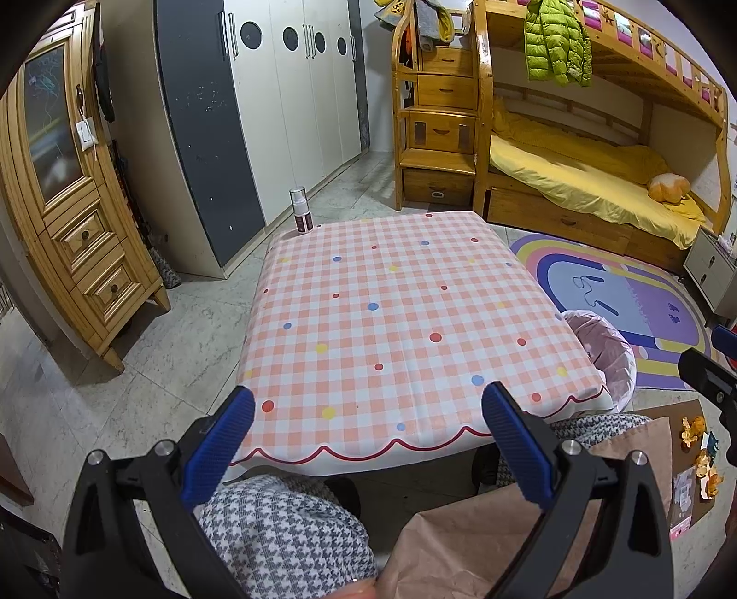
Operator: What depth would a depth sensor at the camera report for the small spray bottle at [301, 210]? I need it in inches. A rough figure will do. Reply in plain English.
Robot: From the lens, the small spray bottle at [301, 210] is about 21in away.
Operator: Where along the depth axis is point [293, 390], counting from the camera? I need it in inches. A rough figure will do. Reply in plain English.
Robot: Point [293, 390] has a depth from the camera of 12in.
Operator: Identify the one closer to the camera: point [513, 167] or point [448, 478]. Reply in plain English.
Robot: Checking point [513, 167] against point [448, 478], the one with less depth is point [448, 478].
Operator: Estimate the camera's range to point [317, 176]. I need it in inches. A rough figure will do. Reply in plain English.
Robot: The distance between the lens and point [317, 176] is 70in.
